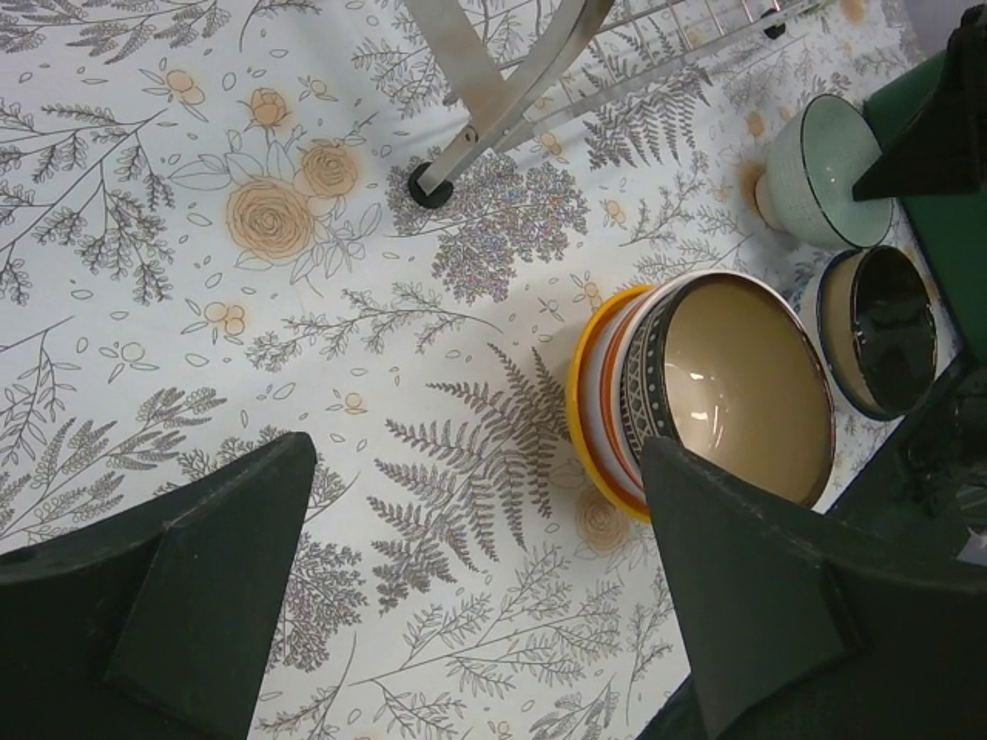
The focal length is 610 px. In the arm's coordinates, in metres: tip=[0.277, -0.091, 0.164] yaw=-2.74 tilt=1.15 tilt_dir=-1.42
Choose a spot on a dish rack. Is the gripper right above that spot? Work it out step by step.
Dish rack: at (622, 45)
Spot straight below the gripper: (323, 473)
Gap right in the picture ≈ 0.184 m
Gap up in the picture ≈ 0.295 m
Picture right, in the arm's axes = (cos(yaw), sin(yaw)) = (cos(-2.74), sin(-2.74)) = (-0.920, -0.391)
Picture up, in the arm's axes = (-sin(yaw), cos(yaw)) = (0.391, -0.920)
Move = gap right · picture right + gap up · picture up = 0.184 · (-0.920, -0.391) + 0.295 · (0.391, -0.920) = (-0.054, -0.343) m
Target = tip + move = (0.277, -0.091) + (-0.054, -0.343) = (0.223, -0.434) m
Length of the move = √((-0.054)² + (-0.343)²) = 0.347 m
Lined up (within 0.02 m)? 0.347 ≥ 0.02, so no
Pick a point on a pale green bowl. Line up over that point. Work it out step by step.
Pale green bowl: at (827, 147)
Spot straight below the gripper: (323, 473)
Gap right in the picture ≈ 0.343 m
Gap up in the picture ≈ 0.244 m
Picture right, in the arm's axes = (cos(yaw), sin(yaw)) = (cos(-2.74), sin(-2.74)) = (-0.920, -0.391)
Picture up, in the arm's axes = (-sin(yaw), cos(yaw)) = (0.391, -0.920)
Move = gap right · picture right + gap up · picture up = 0.343 · (-0.920, -0.391) + 0.244 · (0.391, -0.920) = (-0.220, -0.359) m
Target = tip + move = (0.277, -0.091) + (-0.220, -0.359) = (0.057, -0.450) m
Length of the move = √((-0.220)² + (-0.359)²) = 0.421 m
Lined up to begin with (within 0.02 m)? 0.421 ≥ 0.02, so no
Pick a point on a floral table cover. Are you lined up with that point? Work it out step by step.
Floral table cover: at (224, 270)
Spot straight below the gripper: (323, 473)
Gap right in the picture ≈ -0.051 m
Gap up in the picture ≈ 0.087 m
Picture right, in the arm's axes = (cos(yaw), sin(yaw)) = (cos(-2.74), sin(-2.74)) = (-0.920, -0.391)
Picture up, in the arm's axes = (-sin(yaw), cos(yaw)) = (0.391, -0.920)
Move = gap right · picture right + gap up · picture up = -0.051 · (-0.920, -0.391) + 0.087 · (0.391, -0.920) = (0.081, -0.060) m
Target = tip + move = (0.277, -0.091) + (0.081, -0.060) = (0.358, -0.151) m
Length of the move = √(0.081² + (-0.060)²) = 0.101 m
Lined up (within 0.02 m)? 0.101 ≥ 0.02, so no
